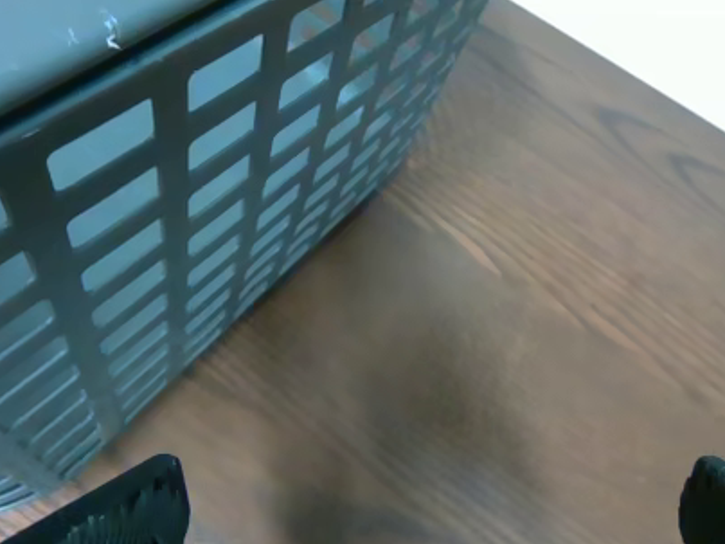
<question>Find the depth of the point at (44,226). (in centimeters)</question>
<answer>14.0</answer>
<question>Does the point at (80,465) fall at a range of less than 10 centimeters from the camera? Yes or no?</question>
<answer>No.</answer>
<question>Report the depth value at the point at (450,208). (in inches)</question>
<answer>17.7</answer>
